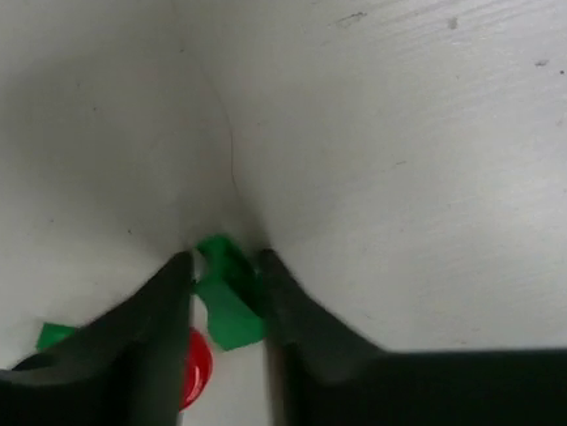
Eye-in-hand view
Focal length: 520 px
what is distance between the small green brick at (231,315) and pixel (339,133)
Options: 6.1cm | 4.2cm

6.1cm

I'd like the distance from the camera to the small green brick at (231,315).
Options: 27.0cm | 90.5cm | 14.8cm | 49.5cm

14.8cm

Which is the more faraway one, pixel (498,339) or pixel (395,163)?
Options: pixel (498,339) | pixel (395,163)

pixel (498,339)

